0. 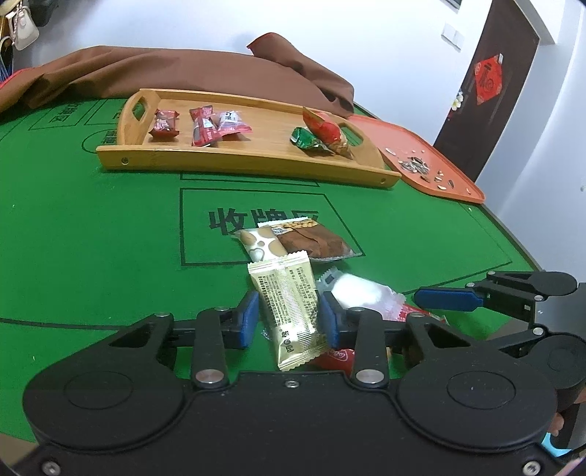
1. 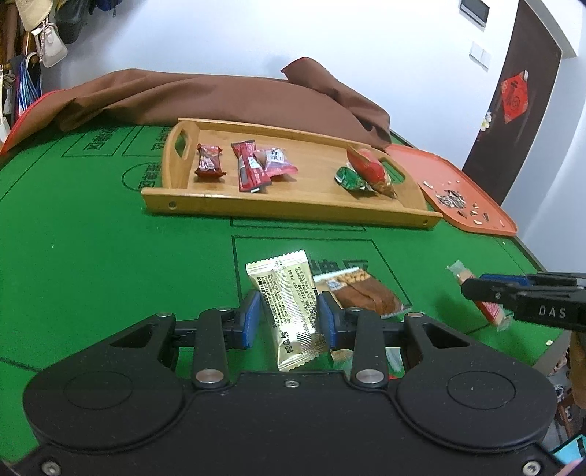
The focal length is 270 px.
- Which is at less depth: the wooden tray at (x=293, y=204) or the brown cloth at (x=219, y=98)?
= wooden tray
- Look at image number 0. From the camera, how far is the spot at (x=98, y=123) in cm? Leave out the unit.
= 30.7
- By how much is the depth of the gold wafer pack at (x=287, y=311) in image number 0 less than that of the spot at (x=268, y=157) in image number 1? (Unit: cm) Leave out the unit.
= 19.4
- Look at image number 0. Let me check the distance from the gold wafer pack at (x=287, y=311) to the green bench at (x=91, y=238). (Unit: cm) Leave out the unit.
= 15.6
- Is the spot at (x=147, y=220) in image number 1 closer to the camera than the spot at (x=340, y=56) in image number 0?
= Yep
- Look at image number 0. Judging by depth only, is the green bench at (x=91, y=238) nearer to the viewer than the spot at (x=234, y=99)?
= Yep
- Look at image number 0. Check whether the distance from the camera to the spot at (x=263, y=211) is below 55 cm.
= Yep
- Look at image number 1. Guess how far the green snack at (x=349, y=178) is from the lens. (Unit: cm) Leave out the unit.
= 36.2
